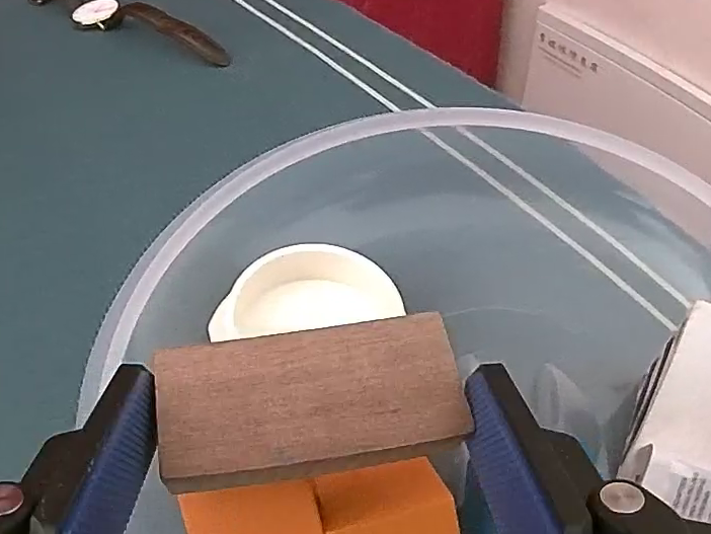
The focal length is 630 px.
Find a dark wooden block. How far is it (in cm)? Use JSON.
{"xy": [309, 408], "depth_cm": 10.9}
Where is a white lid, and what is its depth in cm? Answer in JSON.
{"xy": [309, 302], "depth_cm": 17.9}
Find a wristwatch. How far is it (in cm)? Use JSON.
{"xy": [95, 12], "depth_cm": 34.9}
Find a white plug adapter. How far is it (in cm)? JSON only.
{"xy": [709, 388], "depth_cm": 14.8}
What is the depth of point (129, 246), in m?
0.228
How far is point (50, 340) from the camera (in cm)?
19.8
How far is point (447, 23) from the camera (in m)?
0.774
